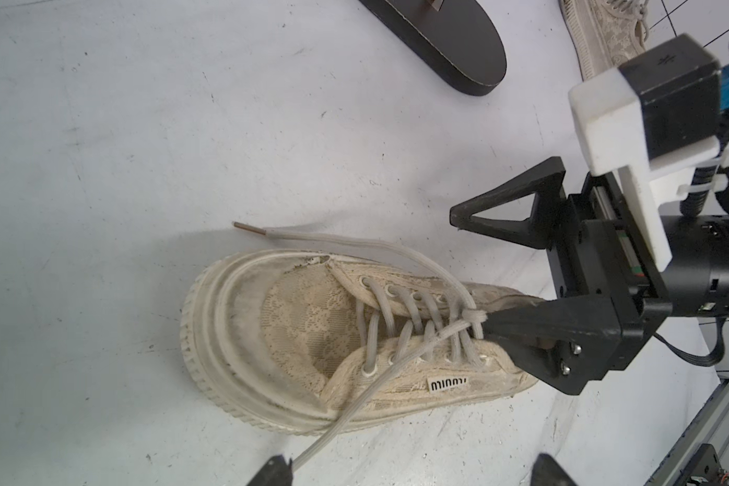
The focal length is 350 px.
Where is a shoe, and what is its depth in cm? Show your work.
Pixel: (299, 324)
Opposite edges: (181, 332), (509, 358)
Apparent size = √((509 − 181)² + (358 − 332)²) = 329 px
Real size ≈ 17.2 cm
Distance = focal length × real size / apparent size = 350 × 17.2 / 329 = 18.3 cm
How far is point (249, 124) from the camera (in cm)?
23.7
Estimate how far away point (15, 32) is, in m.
0.180
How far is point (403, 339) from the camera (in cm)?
18.8
